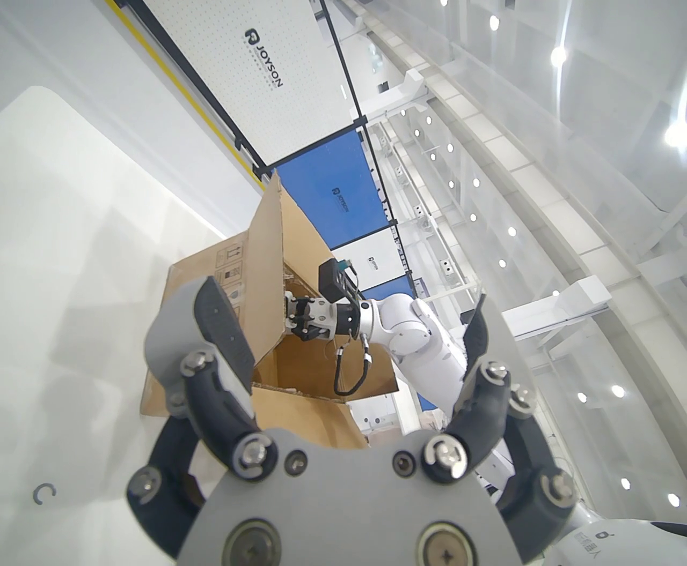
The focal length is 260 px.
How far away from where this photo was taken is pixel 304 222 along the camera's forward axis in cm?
53.0

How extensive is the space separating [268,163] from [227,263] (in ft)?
8.07

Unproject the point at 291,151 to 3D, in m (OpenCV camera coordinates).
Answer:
(-0.572, -1.256, 2.419)

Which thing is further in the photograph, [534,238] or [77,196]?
[534,238]

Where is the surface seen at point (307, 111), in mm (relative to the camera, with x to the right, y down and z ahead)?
(-373, -1473, 2156)

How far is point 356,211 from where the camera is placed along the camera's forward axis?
10.427 ft

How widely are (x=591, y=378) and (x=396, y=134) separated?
8045 millimetres

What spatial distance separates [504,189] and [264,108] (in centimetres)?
587.5

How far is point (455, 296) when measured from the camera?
6702mm

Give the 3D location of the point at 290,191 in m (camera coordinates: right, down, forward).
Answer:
(-0.655, -0.992, 2.771)

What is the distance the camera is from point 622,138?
11.857 feet

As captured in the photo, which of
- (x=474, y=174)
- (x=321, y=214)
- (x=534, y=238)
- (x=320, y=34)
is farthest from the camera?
(x=474, y=174)

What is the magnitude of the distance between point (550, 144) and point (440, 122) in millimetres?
3080

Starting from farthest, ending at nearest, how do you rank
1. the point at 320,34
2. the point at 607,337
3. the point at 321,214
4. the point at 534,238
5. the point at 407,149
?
the point at 407,149 > the point at 534,238 > the point at 607,337 > the point at 321,214 > the point at 320,34

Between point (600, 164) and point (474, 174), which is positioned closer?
point (600, 164)

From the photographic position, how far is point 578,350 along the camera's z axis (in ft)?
17.57

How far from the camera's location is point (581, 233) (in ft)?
15.46

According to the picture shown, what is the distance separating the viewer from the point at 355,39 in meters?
6.63

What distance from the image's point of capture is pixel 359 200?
3048mm

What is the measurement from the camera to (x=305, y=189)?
2794mm

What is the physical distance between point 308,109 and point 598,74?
15.684 ft

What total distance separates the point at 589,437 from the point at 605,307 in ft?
10.12

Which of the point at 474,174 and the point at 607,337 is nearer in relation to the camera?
the point at 607,337
